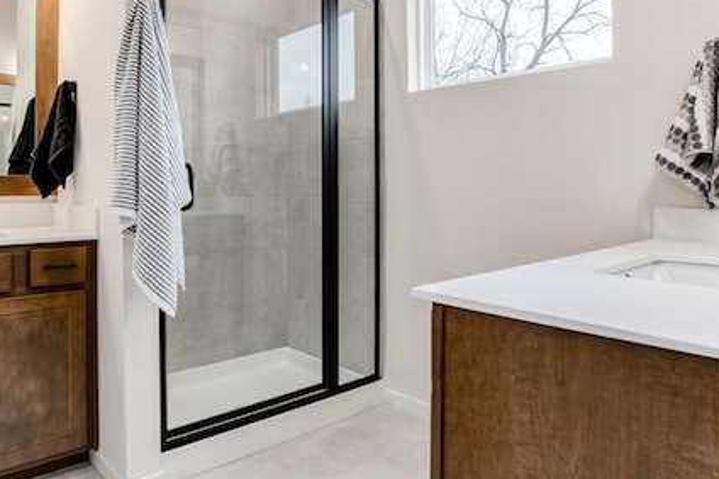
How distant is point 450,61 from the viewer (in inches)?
107

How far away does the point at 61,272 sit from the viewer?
197cm

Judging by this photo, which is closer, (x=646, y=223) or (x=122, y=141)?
(x=122, y=141)

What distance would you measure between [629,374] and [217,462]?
5.67ft

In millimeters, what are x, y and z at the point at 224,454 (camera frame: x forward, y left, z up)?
(2191, 534, -838)

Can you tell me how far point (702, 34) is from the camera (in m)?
1.90

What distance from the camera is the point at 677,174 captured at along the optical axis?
191 cm

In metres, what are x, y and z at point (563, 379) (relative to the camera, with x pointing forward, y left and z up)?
(0.95, -0.32, -0.22)

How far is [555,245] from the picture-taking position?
2.31 metres

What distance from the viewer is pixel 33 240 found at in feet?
6.23

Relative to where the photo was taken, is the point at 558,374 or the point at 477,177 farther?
the point at 477,177

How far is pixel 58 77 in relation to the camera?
2.37 metres

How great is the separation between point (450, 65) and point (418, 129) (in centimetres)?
35

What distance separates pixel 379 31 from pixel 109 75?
57.4 inches

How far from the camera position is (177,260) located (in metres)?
1.82

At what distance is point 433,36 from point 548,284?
1.94 m

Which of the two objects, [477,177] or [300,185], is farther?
[300,185]

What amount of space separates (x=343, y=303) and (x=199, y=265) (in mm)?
798

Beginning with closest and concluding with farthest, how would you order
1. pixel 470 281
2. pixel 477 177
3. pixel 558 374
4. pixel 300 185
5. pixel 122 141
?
pixel 558 374 < pixel 470 281 < pixel 122 141 < pixel 477 177 < pixel 300 185

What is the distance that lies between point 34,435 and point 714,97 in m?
2.54

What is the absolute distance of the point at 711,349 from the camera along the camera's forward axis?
79 centimetres

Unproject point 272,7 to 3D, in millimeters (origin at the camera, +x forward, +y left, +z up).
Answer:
(2902, 472, 1248)

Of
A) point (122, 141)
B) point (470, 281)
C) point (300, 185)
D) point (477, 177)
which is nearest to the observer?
point (470, 281)
